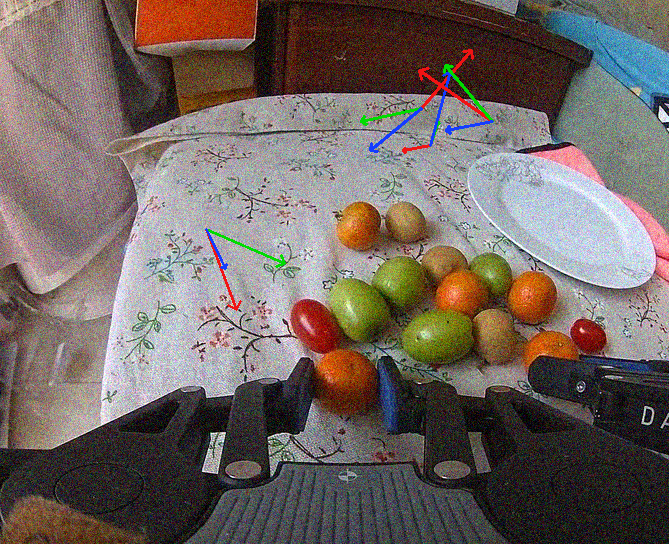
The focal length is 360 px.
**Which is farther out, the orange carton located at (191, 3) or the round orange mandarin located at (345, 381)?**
The orange carton

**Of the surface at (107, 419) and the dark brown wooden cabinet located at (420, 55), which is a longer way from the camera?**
The dark brown wooden cabinet located at (420, 55)

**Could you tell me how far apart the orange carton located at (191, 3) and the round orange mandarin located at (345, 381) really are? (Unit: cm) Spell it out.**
Forty-eight centimetres

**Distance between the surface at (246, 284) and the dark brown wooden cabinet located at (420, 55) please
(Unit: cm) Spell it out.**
Thirty-six centimetres

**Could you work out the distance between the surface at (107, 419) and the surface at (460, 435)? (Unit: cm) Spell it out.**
Sixteen centimetres

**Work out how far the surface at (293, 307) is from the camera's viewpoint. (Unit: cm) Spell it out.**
Eighteen centimetres

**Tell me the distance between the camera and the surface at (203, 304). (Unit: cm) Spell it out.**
Nineteen centimetres

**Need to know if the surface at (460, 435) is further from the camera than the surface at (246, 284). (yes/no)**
No

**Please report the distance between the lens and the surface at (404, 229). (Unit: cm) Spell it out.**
Twenty-three centimetres

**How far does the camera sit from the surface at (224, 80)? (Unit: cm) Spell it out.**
Forty-five centimetres

